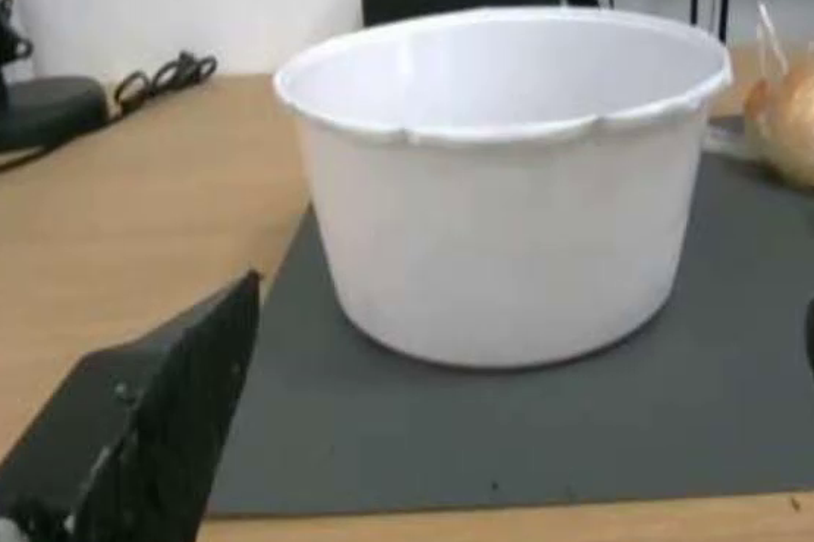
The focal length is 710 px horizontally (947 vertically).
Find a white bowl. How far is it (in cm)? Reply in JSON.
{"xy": [502, 157], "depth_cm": 27.3}
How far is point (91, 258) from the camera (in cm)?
45.9
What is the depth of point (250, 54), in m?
0.854
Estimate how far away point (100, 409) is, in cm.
8.8
